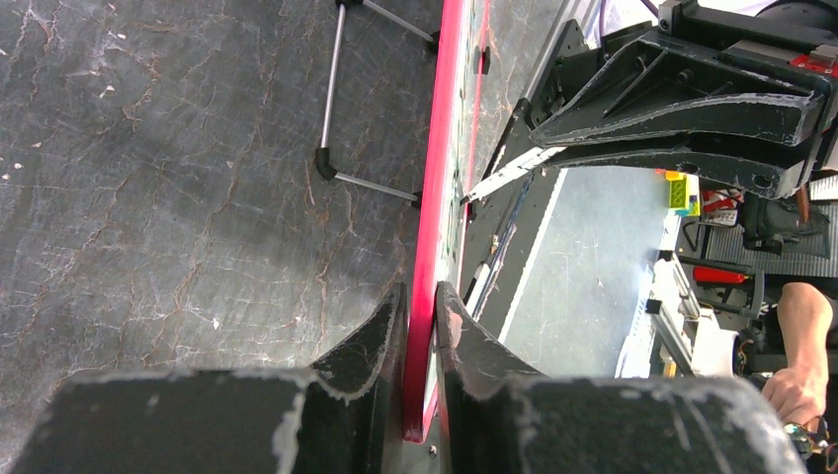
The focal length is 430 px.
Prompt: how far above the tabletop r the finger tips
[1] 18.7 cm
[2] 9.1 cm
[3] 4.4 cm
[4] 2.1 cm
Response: 1

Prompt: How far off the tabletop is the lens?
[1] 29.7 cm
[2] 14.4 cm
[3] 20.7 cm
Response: 1

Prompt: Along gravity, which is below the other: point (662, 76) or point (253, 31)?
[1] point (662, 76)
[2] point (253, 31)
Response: 2

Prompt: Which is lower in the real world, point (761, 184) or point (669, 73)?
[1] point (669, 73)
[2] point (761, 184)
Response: 1

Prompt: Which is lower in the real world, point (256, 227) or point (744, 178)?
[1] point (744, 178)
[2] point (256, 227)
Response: 2

